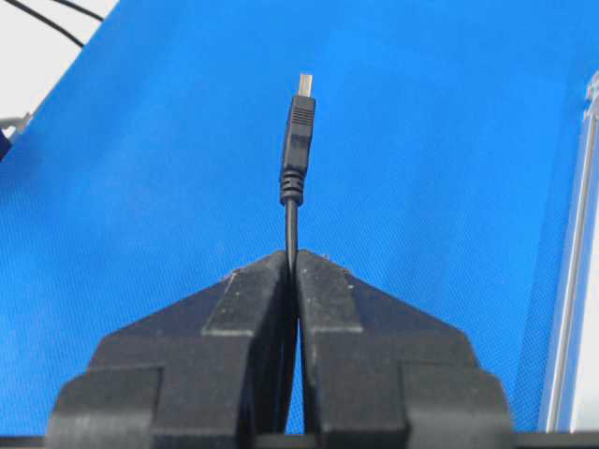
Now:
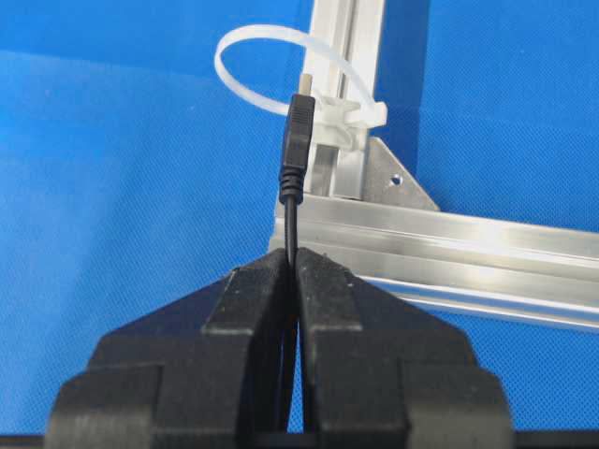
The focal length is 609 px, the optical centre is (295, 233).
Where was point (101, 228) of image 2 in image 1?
out of view
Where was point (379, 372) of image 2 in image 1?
on the gripper
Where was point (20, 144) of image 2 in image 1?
out of view
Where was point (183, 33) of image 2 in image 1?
out of view
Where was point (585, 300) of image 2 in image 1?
out of view
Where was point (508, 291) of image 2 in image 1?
out of view
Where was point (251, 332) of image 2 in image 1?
on the gripper
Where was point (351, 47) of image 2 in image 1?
out of view
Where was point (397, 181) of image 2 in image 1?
out of view
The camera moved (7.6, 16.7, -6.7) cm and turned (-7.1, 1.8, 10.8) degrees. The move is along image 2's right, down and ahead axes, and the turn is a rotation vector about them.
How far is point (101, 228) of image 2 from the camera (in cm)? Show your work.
Match in image 1: out of view, so can't triangulate
Estimated depth ≈ 24.5 cm
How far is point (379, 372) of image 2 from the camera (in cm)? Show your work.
Match in image 1: it moves with the camera, so can't triangulate
Estimated depth ≈ 8.0 cm
